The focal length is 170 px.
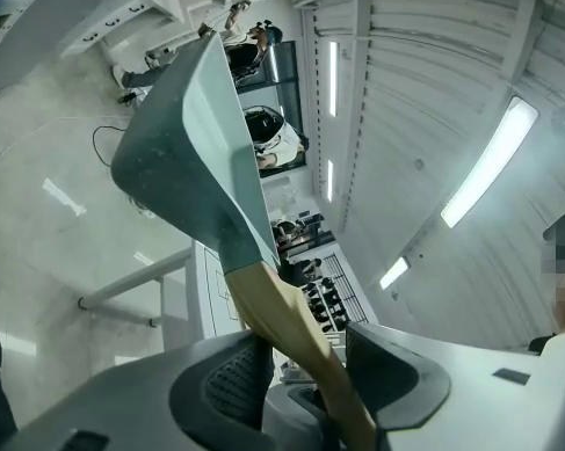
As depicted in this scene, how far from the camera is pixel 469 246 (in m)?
1.276

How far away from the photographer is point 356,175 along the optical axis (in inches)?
136.58

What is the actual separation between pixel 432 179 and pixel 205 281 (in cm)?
243.9

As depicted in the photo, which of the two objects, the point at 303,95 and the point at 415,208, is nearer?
the point at 415,208

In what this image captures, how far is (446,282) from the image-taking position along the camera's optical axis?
169.2cm

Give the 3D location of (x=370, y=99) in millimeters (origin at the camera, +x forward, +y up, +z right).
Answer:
(2203, 2014, 1287)

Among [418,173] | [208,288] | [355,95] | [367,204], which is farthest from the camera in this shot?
[367,204]

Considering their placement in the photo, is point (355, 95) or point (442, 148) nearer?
point (442, 148)

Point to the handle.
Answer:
[285,322]

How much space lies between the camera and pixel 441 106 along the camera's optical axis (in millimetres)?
1174

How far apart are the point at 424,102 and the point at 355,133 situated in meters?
1.555

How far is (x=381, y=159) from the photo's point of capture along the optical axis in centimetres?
251.6

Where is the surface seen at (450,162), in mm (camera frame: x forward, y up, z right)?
(1316, 726, 1753)

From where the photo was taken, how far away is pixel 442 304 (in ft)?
5.857

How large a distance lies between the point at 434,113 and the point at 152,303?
312.5 cm

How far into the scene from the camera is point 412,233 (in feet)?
6.548

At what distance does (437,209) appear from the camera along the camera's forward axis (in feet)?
4.962

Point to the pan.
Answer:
(189,137)

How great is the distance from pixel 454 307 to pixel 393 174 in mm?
2202
